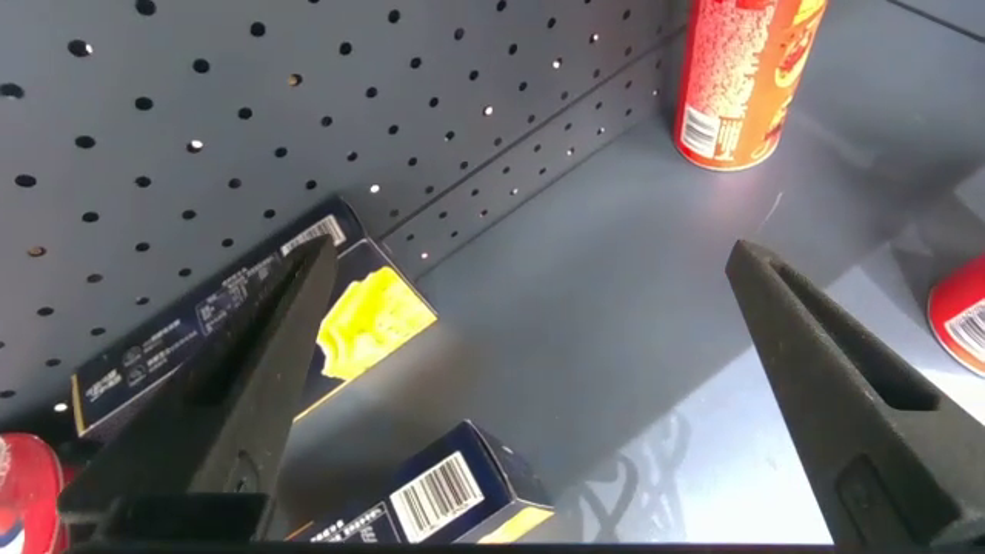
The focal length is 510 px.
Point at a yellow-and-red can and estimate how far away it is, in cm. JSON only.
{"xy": [750, 36], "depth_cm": 24.3}
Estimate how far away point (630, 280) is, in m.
0.310
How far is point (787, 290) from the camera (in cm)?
10.0
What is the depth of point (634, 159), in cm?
35.0
